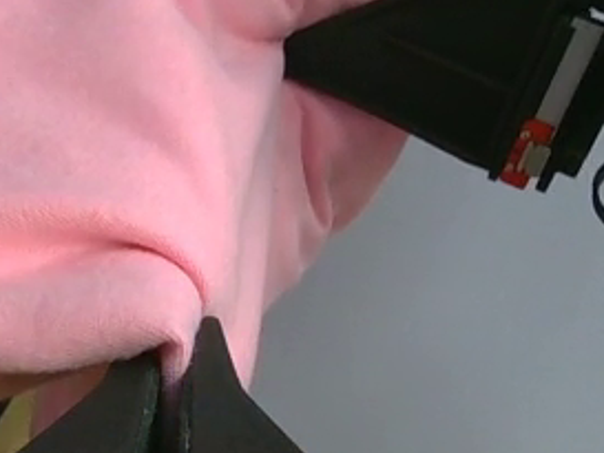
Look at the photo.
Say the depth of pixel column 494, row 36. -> 261 millimetres
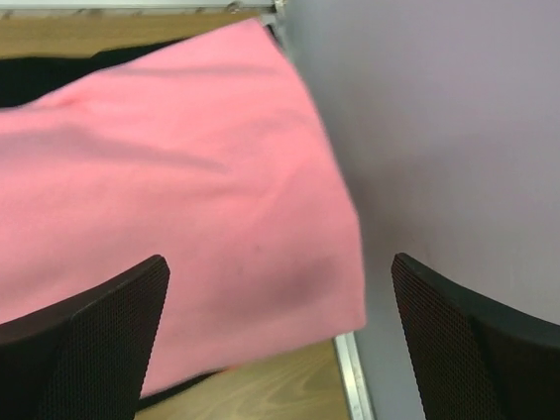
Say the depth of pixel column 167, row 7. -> 319 millimetres
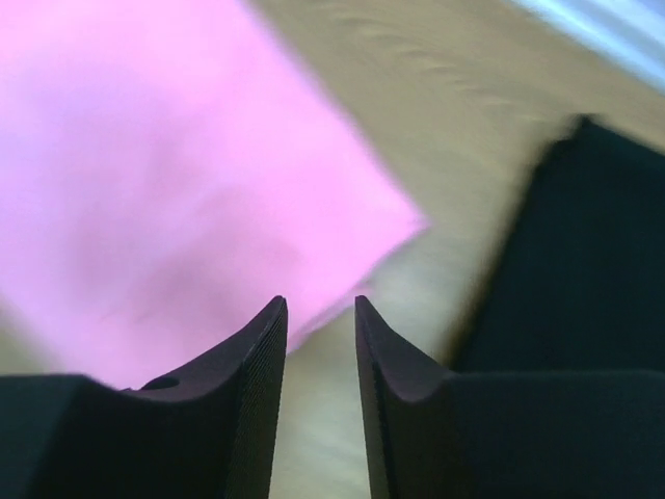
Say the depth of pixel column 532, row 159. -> 253 millimetres
